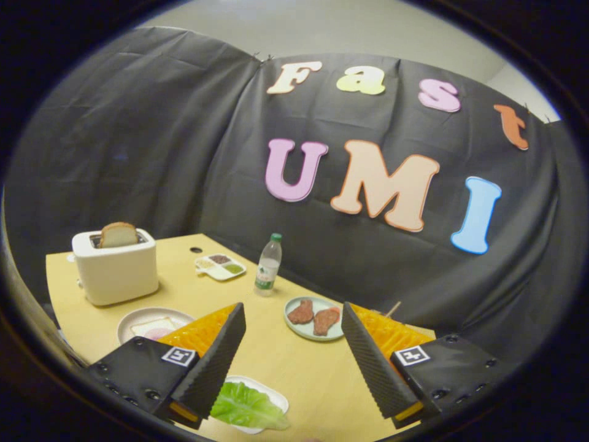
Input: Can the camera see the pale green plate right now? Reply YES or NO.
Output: YES.
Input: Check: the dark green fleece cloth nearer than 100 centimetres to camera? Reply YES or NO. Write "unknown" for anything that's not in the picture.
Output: unknown
